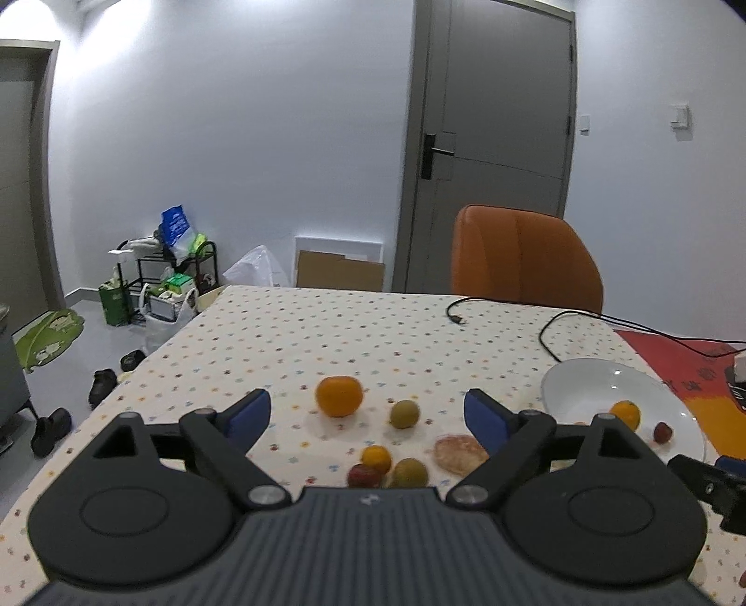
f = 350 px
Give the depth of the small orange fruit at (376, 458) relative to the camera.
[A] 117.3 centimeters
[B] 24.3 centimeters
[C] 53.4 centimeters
B
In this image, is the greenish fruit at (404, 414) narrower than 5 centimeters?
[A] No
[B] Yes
B
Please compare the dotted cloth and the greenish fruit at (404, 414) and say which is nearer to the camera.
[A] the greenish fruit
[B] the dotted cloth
A
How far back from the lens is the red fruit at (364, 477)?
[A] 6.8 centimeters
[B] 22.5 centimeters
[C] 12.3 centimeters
B
